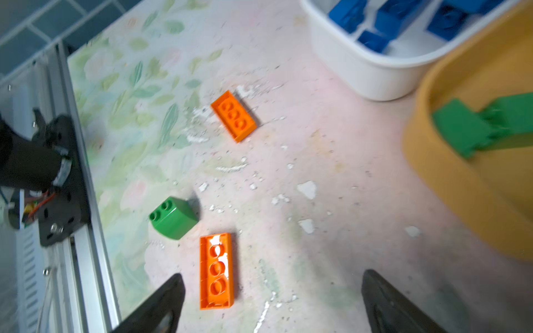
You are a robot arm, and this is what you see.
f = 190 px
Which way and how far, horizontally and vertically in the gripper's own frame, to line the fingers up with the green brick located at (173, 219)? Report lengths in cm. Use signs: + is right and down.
(-10.2, 4.3)

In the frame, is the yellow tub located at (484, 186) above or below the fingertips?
above

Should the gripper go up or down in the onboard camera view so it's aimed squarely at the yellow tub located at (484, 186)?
up

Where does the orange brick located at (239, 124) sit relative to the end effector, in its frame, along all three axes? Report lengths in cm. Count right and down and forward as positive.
(-3.6, -3.4, 17.4)

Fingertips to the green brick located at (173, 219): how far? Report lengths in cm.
14.8

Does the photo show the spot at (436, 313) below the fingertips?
yes

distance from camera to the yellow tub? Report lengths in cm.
11.3

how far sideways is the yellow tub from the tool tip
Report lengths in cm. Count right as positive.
13.0

